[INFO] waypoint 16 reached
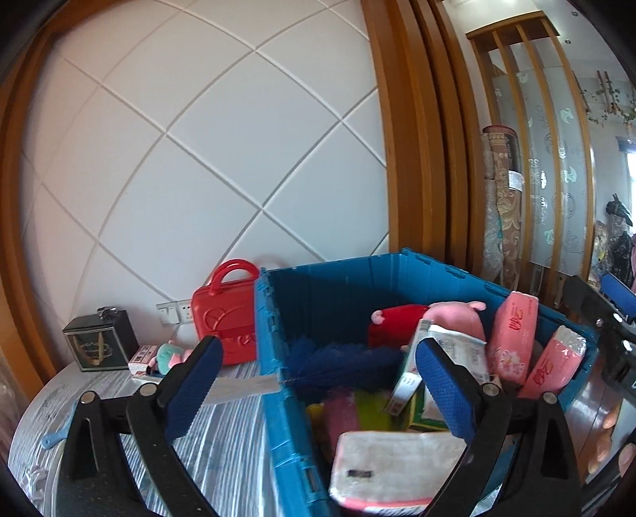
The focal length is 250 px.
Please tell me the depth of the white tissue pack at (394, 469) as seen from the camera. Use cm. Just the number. 9.7
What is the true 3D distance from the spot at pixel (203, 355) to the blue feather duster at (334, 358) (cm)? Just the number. 16.1
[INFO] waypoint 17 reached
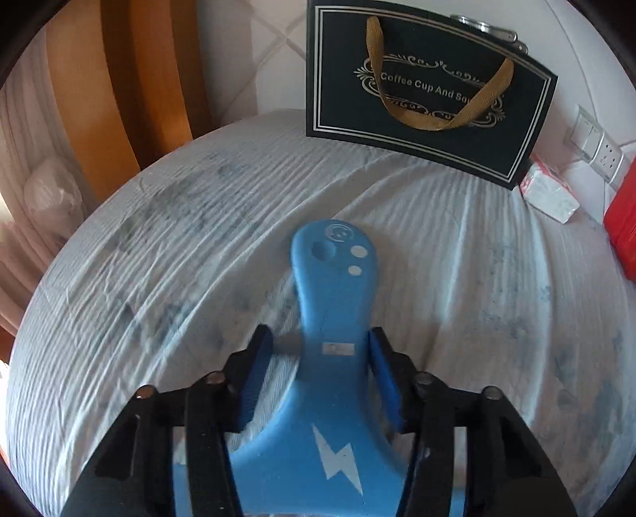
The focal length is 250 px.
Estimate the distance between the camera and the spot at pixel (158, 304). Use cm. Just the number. 13.3
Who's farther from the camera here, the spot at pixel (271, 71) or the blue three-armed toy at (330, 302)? spot at pixel (271, 71)
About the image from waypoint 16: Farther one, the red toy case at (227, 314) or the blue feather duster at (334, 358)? red toy case
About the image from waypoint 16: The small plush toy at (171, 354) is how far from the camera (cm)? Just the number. 59.1
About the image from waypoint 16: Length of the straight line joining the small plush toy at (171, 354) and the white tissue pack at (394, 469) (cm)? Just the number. 69.3
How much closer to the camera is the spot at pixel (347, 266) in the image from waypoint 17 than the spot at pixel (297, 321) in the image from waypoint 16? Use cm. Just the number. 48.4
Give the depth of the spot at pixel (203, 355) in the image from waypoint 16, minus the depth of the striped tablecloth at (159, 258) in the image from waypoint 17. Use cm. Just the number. -6.4
